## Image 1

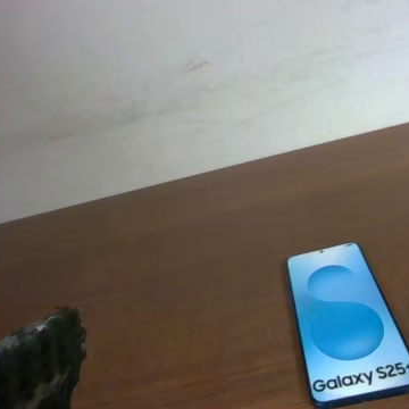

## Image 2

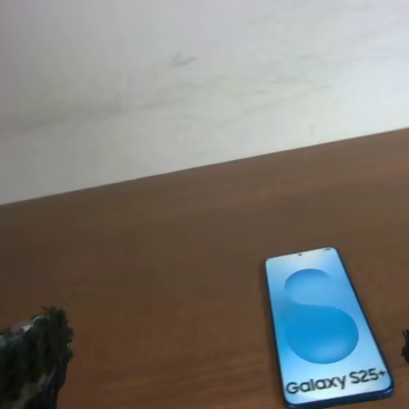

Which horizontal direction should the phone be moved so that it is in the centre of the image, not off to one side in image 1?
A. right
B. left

B. left

